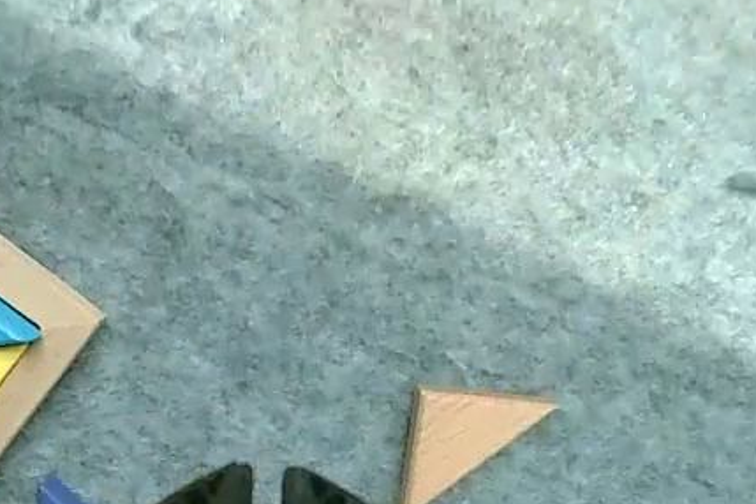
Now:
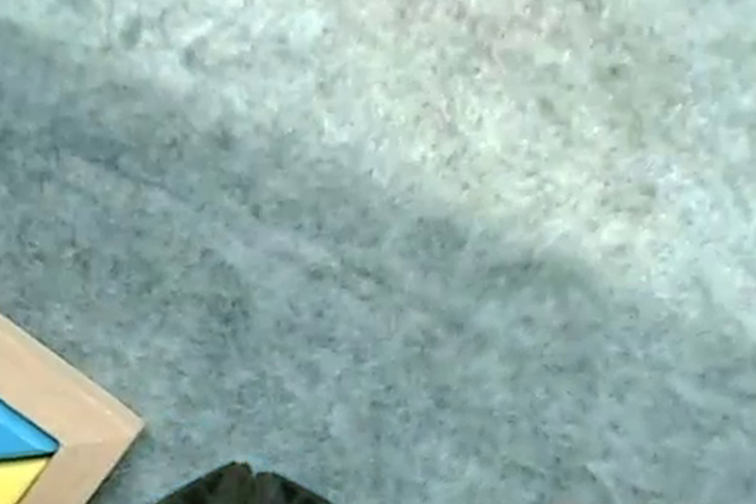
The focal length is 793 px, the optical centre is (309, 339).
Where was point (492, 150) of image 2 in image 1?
[372, 107]
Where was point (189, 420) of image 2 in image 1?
[139, 313]
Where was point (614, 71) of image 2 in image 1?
[465, 47]
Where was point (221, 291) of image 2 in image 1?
[164, 213]
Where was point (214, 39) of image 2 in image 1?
[157, 17]
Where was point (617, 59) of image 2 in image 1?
[468, 38]
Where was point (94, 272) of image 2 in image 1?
[65, 196]
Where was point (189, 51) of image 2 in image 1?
[138, 26]
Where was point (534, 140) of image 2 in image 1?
[404, 99]
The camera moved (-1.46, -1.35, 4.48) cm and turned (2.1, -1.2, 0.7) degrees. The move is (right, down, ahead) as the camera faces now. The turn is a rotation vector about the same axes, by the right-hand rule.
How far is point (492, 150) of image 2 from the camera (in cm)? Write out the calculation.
Same point in image 1: (372, 107)
Lens distortion: small
With the camera's turn undone = (372, 107) rotated by (-2.1, 1.2, -0.7) degrees = (385, 137)
Disparity in x = 385 - 492 = -107 px
Pixels from centre = 385 - 309 = 76 px
Depth = (focal length × move right - pixels from centre × move ahead) / disparity = (793 × (-1.46) - 76 × 4.48) / (-107) = (-1157.78 - 340.48) / (-107) = -1498.26 / (-107) = 14.0 cm
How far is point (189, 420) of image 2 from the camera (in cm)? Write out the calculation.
Same point in image 1: (139, 313)
Lens distortion: small
With the camera's turn undone = (139, 313) rotated by (-2.1, 1.2, -0.7) degrees = (156, 344)
Disparity in y = 344 - 420 = -76 px
Pixels from centre = 344 - 339 = 5 px
Depth = (focal length × move down - pixels from centre × move ahead) / disparity = (793 × (-1.35) - 5 × 4.48) / (-76) = (-1070.55 - 22.4) / (-76) = -1092.95 / (-76) = 14.4 cm
